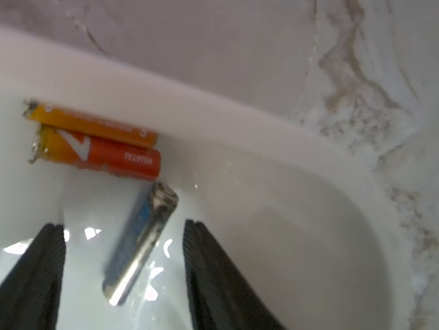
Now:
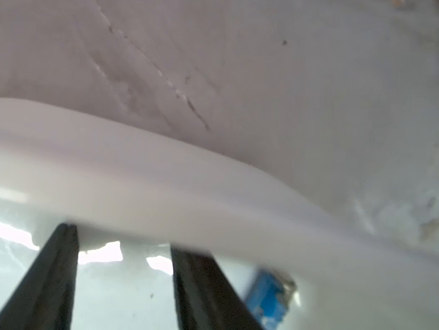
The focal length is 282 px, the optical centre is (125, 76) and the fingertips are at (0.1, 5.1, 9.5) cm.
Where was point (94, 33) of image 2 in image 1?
out of view
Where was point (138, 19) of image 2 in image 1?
out of view
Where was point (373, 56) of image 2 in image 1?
out of view
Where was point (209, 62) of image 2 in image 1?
out of view
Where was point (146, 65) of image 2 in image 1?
out of view
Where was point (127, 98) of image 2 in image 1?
[21, 27]
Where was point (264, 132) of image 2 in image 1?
[163, 63]
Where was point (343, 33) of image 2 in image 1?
out of view
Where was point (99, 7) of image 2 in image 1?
out of view
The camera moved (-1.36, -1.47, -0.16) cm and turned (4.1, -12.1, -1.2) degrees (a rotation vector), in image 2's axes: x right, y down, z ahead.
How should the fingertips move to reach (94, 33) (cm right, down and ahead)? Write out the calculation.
In image 1: out of view, so can't triangulate
Depth by eye ≈ 9.1 cm
Right of the camera = (x - centre x) * depth / focal length = (94 - 125) * 9.1 / 282 = -1.0 cm
Down from the camera = (y - centre y) * depth / focal length = (33 - 76) * 9.1 / 282 = -1.4 cm
Offset = (right, down, depth) - fingertips = (-1.0, -1.4, 9.1) - (0.1, 5.1, 9.5) = (-1.1, -6.5, -0.4) cm
Between the fingers? no
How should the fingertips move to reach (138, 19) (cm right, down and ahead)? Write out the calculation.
In image 1: out of view, so can't triangulate
Depth by eye ≈ 9.2 cm
Right of the camera ≈ 0.4 cm
Down from the camera ≈ -1.7 cm
Offset = (right, down, depth) - fingertips = (0.4, -1.7, 9.2) - (0.1, 5.1, 9.5) = (0.3, -6.8, -0.3) cm
Between the fingers? no
